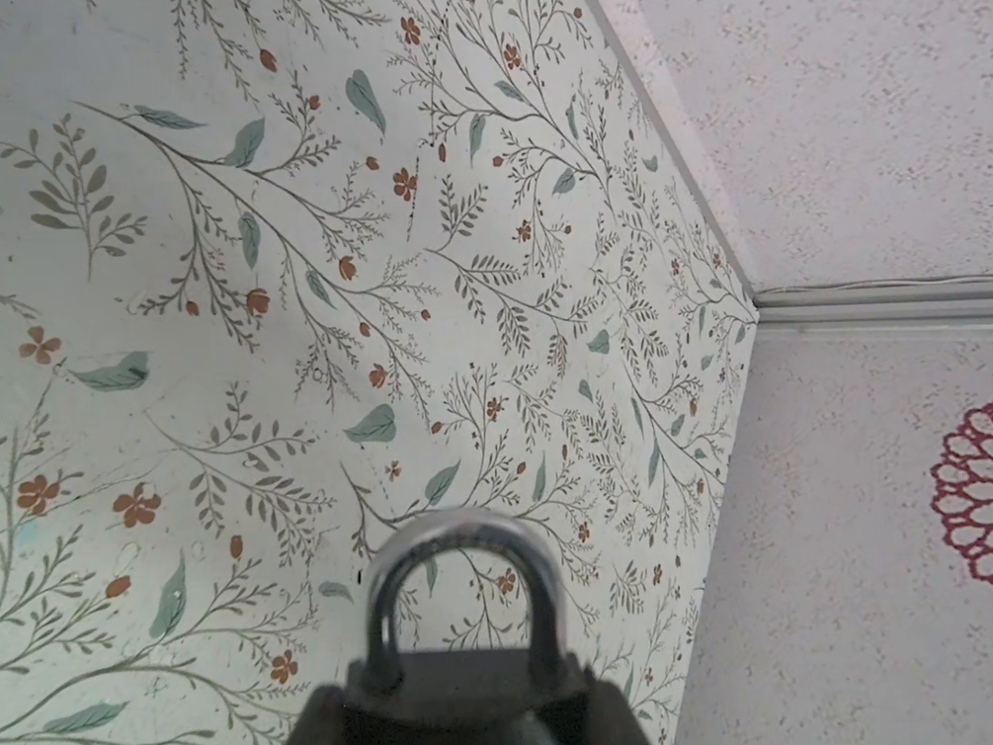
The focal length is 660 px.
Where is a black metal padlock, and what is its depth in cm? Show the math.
Pixel: (462, 722)
Opposite edges: (345, 694), (584, 710)
Size in the image = √((584 - 345)² + (710 - 694)²) = 240 px
Real size ≈ 3.0 cm
Depth = focal length × real size / size in the image = 660 × 3.0 / 240 = 8.2 cm
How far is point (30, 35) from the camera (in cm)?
23.9
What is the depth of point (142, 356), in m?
0.267
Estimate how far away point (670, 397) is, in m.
0.597
